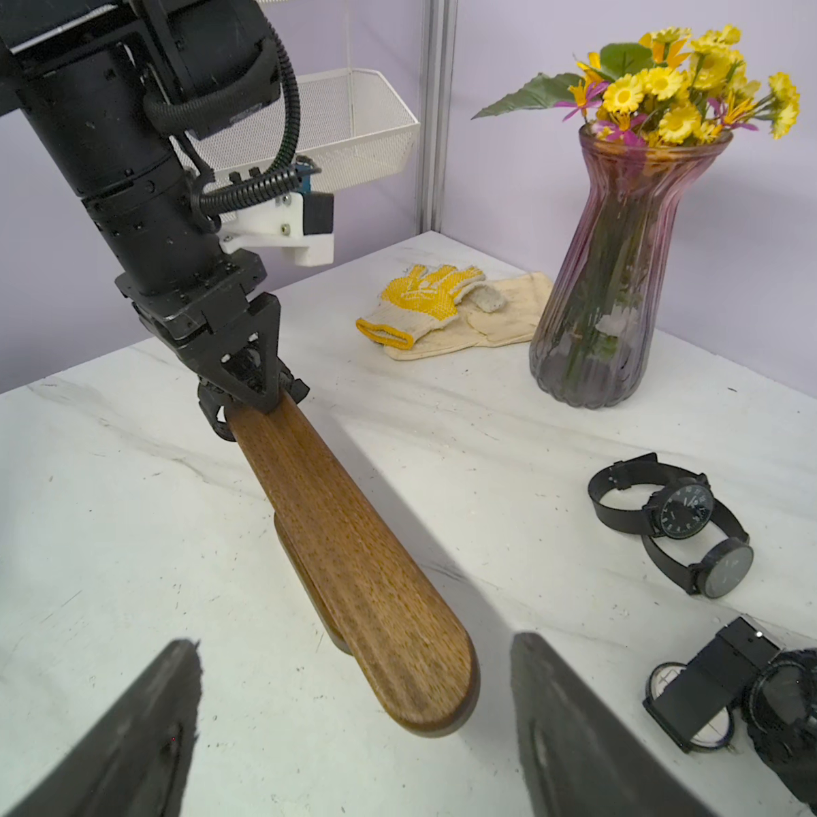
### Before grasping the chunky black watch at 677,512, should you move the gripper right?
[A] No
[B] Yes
B

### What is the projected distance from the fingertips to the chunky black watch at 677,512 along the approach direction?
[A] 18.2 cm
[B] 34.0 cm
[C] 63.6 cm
A

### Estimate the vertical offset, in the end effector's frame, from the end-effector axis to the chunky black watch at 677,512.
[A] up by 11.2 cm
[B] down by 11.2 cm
B

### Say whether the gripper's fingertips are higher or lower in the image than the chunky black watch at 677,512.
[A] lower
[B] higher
A

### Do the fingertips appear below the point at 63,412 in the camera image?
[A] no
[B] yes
B

